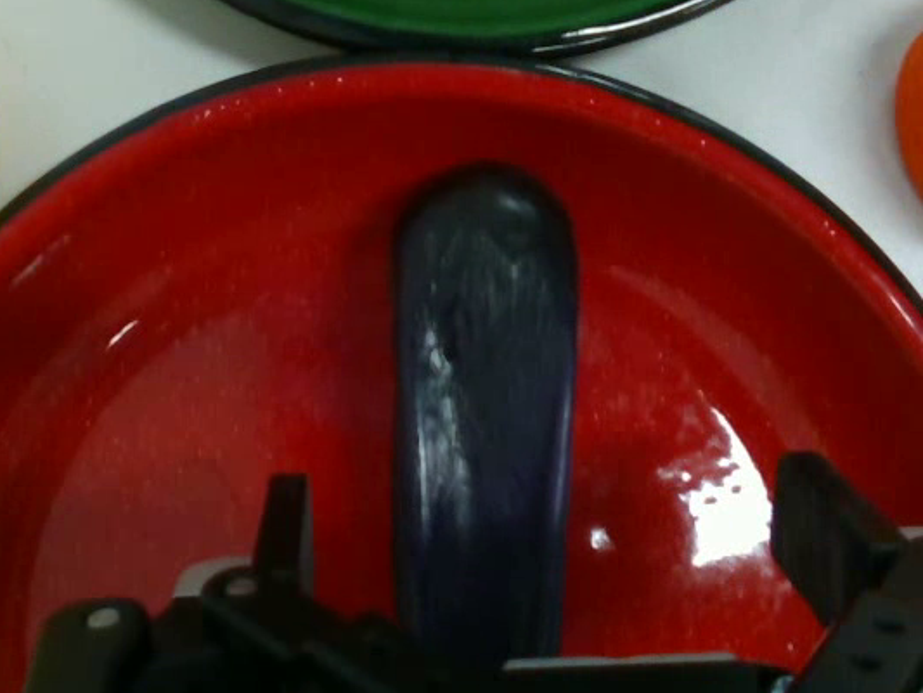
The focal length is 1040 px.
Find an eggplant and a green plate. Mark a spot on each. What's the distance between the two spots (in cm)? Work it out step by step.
Eggplant: pixel (485, 253), depth ≈ 20.1 cm
Green plate: pixel (555, 7), depth ≈ 22.1 cm
Difference in the image plane ≈ 5.6 cm
Depth difference = 22.1 - 20.1 = 2.0 cm
Total distance = sqrt(difference in the image plane^2 + depth difference^2) = sqrt(5.6^2 + 2.0^2) = 5.9 cm
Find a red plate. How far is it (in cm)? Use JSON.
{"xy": [163, 333], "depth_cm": 22.9}
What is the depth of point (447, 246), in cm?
20.2
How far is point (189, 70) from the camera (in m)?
0.235
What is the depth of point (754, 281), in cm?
21.4
